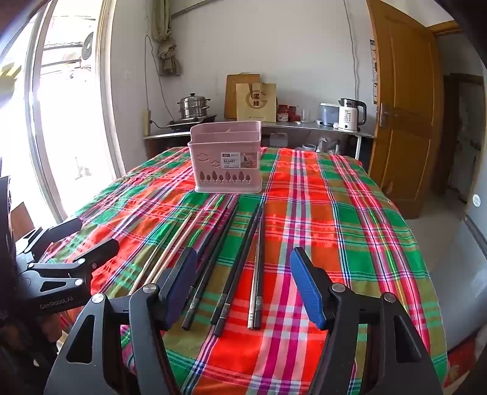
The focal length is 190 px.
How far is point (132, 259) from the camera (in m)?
0.235
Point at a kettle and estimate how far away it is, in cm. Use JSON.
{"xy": [349, 122], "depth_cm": 103.6}
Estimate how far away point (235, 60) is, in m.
1.367
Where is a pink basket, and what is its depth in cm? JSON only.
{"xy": [224, 150], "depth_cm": 35.2}
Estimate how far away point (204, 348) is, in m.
0.135
